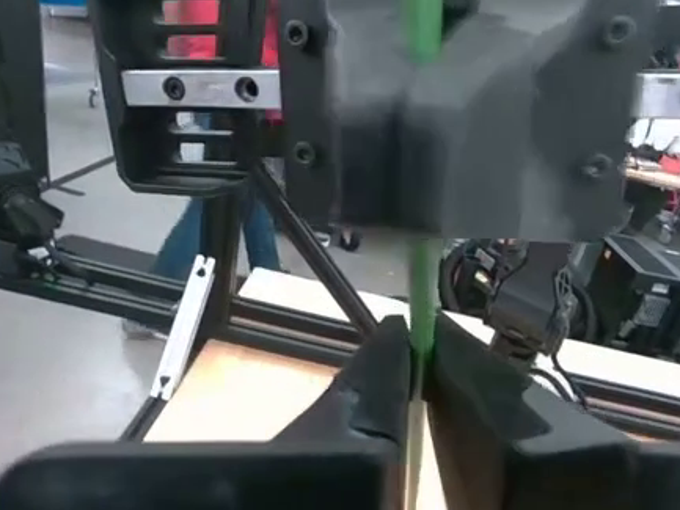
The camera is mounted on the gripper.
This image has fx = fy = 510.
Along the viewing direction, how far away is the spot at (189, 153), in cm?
About 14.5 cm
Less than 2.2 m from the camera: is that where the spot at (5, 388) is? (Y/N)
Y
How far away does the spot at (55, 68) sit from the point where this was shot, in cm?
About 426.7 cm
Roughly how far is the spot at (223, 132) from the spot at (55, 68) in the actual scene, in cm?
About 496.0 cm
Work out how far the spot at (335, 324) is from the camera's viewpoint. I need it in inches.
About 25.6 in
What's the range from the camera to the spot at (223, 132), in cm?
About 14.0 cm
